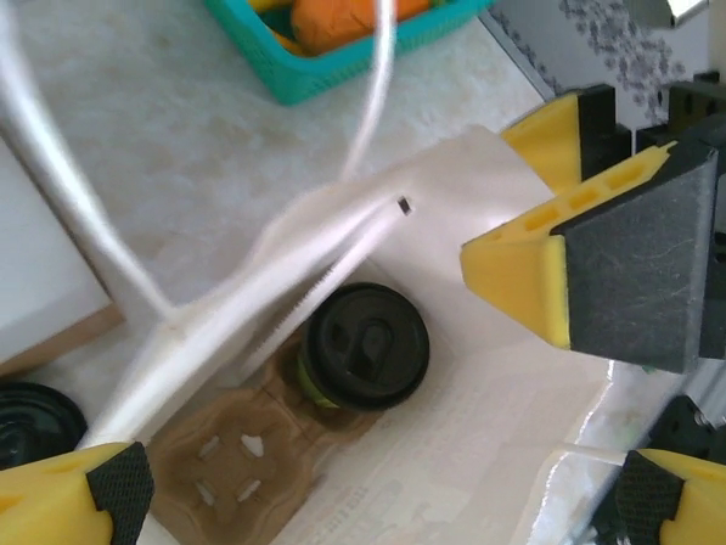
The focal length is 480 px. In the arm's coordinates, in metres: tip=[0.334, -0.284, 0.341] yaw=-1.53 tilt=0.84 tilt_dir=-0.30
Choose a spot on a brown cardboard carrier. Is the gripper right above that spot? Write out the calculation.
Brown cardboard carrier: at (232, 476)
Where the gripper would land: (238, 458)
Offset right in the picture: about -0.004 m
Offset up in the picture: about -0.013 m
Picture right, in the arm's axes = (cos(yaw), sin(yaw)) = (cos(-1.53), sin(-1.53)) = (0.041, -0.999)
Picture up, in the arm's axes = (-sin(yaw), cos(yaw)) = (0.999, 0.041)
Move = offset right * picture right + offset up * picture up = -0.004 * (0.041, -0.999) + (-0.013) * (0.999, 0.041) = (-0.013, 0.003) m
Goal = tip + move = (0.334, -0.284) + (-0.013, 0.003) = (0.321, -0.281) m
Distance to move = sqrt((-0.013)^2 + 0.003^2) = 0.013 m
Lined up (within 0.02 m)? 0.013 < 0.02, so yes
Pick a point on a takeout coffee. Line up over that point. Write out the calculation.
Takeout coffee: at (366, 344)
Where the gripper would land: (238, 458)
Offset right in the picture: about 0.062 m
Offset up in the picture: about 0.072 m
Picture right, in the arm's axes = (cos(yaw), sin(yaw)) = (cos(-1.53), sin(-1.53)) = (0.041, -0.999)
Picture up, in the arm's axes = (-sin(yaw), cos(yaw)) = (0.999, 0.041)
Move = offset right * picture right + offset up * picture up = 0.062 * (0.041, -0.999) + 0.072 * (0.999, 0.041) = (0.074, -0.059) m
Goal = tip + move = (0.334, -0.284) + (0.074, -0.059) = (0.408, -0.343) m
Distance to move = sqrt(0.074^2 + (-0.059)^2) = 0.095 m
Lined up already (within 0.02 m)? 0.095 >= 0.02, so no
